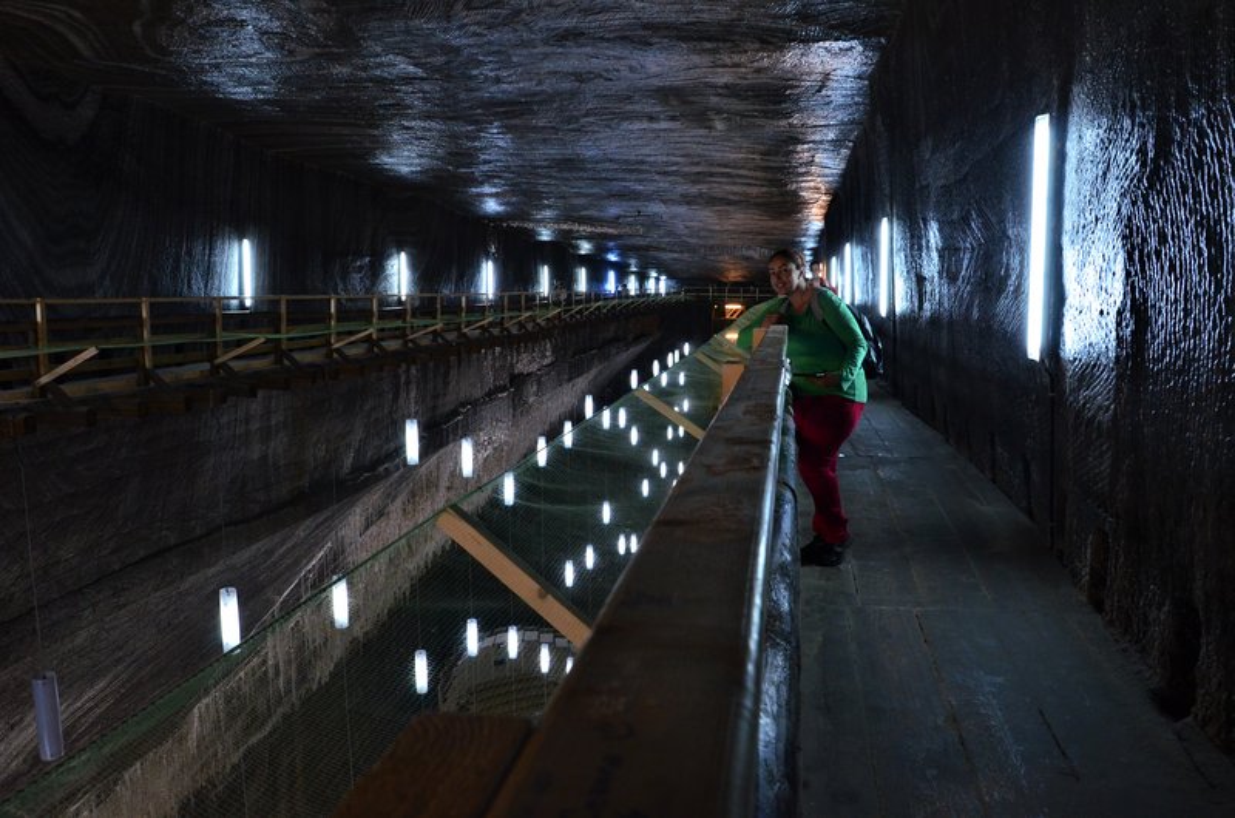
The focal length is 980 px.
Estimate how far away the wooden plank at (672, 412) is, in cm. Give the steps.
Edge pixels: (637, 389), (703, 437)
True span ≈ 36.1 cm
Span in the image = sqrt((703 - 637)^2 + (437 - 389)^2) = 82 px
Distance = focal length * true span / span in the image = 980 * 36.1 / 82 = 431.4 cm
